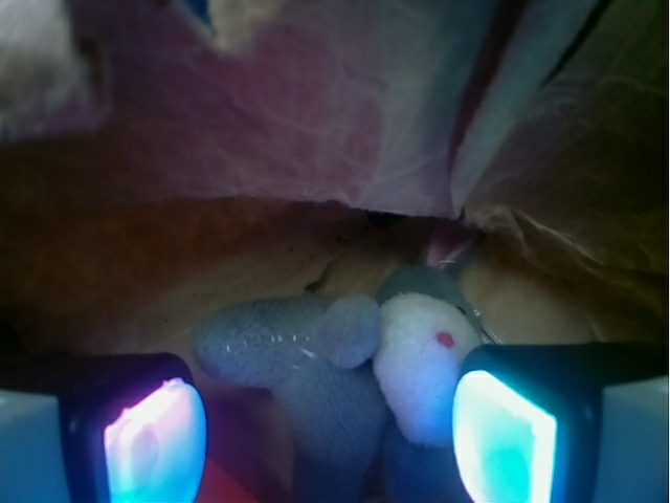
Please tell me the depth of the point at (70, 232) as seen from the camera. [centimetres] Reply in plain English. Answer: The camera is 8.9 cm from the point at (70, 232).
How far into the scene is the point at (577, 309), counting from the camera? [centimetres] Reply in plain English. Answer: Looks like 10.4 cm.
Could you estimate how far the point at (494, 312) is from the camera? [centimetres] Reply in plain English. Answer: That's 10.9 cm.
